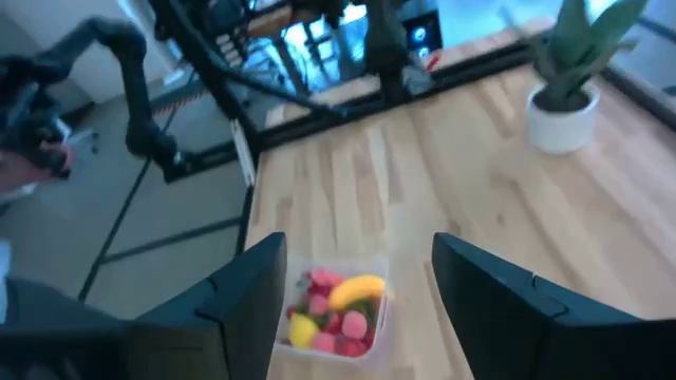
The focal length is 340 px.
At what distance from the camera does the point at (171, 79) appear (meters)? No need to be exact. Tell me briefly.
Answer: Close to 4.1 m.
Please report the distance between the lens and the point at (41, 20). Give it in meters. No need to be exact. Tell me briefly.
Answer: 3.6 m from the camera.
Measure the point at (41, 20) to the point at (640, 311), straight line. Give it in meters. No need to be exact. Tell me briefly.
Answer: About 5.1 m apart.
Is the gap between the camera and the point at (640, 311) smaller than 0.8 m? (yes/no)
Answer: yes
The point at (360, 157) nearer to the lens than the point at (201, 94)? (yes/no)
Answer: yes
